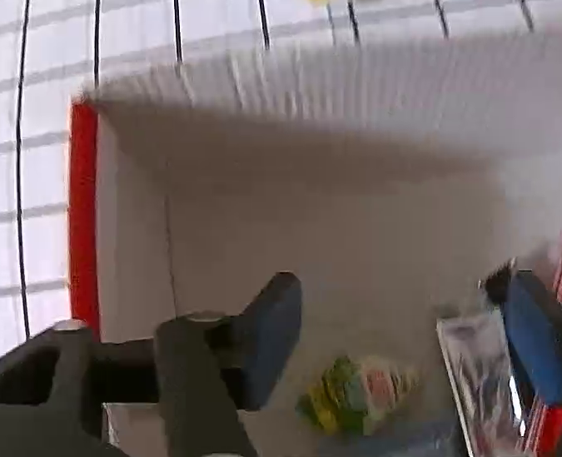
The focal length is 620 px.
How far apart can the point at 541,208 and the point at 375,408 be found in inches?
4.79

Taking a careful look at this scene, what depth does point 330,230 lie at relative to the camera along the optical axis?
0.284 meters

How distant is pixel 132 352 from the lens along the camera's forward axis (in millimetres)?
99

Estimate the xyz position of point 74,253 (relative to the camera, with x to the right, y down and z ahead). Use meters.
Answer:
(-0.064, 0.009, 0.187)

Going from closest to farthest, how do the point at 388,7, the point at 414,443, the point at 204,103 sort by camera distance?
1. the point at 204,103
2. the point at 414,443
3. the point at 388,7

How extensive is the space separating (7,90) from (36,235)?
0.087 meters

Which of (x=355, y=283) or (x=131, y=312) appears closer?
(x=131, y=312)

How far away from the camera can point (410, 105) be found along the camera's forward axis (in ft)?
0.758

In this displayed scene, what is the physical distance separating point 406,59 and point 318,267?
112mm

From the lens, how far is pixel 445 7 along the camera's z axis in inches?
12.21

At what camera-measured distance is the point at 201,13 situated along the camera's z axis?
0.323m

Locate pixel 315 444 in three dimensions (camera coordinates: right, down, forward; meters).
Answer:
(0.012, 0.095, 0.263)

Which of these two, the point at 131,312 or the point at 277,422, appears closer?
the point at 131,312

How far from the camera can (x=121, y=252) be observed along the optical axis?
0.217 metres

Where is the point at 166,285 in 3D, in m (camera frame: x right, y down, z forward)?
(-0.051, 0.026, 0.276)

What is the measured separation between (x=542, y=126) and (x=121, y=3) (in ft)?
0.769

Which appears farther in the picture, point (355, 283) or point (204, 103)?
point (355, 283)

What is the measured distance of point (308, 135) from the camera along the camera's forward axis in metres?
0.245

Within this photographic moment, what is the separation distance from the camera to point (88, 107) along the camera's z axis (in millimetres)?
202

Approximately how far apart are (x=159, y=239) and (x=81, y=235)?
0.085 m

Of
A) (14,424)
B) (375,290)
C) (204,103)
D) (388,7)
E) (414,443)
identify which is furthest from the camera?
(388,7)

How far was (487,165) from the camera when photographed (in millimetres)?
285
